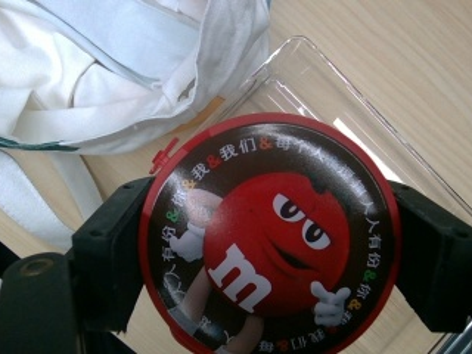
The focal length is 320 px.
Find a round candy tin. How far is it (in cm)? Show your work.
Location: (269, 238)
Edge pixels: (140, 233), (398, 233)
Size in pixels = 398 − 140 = 258 px
Physical size ≈ 5.6 cm
Depth = focal length × physical size ÷ size in pixels = 320 × 5.6 ÷ 258 = 6.9 cm
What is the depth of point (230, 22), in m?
0.177
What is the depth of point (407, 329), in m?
0.296
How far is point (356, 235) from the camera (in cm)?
6.8
